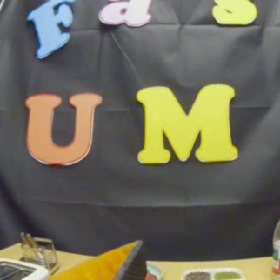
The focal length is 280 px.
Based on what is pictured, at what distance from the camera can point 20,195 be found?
39.86 inches

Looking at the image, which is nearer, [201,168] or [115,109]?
[201,168]

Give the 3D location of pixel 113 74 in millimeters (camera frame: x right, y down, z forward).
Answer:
(-111, -284, 1056)

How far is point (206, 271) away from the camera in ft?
2.188

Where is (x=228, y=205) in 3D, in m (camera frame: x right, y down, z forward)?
(0.291, 0.260, 0.907)

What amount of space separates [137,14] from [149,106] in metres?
0.461

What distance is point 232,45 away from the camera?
985 mm

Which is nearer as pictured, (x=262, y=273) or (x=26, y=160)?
(x=262, y=273)

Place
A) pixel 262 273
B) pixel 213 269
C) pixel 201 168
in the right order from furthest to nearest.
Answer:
pixel 201 168
pixel 213 269
pixel 262 273

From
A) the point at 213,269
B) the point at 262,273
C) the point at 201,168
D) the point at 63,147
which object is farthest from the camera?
the point at 63,147

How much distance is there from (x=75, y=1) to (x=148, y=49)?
0.478m

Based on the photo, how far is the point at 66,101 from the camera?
1.066 meters

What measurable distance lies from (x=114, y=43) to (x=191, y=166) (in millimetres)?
629

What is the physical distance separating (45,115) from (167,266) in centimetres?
75.1

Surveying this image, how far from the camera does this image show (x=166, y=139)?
0.993 metres

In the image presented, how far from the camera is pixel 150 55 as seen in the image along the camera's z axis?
103.6cm

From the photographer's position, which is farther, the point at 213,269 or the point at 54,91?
the point at 54,91

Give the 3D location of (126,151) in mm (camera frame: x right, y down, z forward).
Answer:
(-50, 48, 1004)

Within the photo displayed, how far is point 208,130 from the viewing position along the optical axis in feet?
3.174

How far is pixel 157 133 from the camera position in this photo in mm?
997

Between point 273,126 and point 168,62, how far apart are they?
48.1cm

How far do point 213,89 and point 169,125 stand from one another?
0.224 meters

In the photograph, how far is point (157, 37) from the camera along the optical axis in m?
1.041
